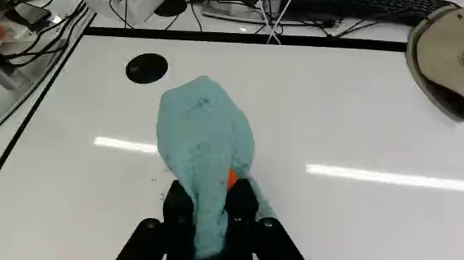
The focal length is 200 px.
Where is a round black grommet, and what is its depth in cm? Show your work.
Location: (147, 69)
Endpoints: (125, 69), (167, 69)
Apparent size = 167 - 125 = 42 px
Physical size ≈ 8.7 cm
Depth = focal length × physical size / apparent size = 200 × 8.7 / 42 = 41.4 cm
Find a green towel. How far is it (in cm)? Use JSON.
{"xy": [204, 128], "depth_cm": 12.9}
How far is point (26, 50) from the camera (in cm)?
42.4
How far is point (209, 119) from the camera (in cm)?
13.3
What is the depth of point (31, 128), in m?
0.338
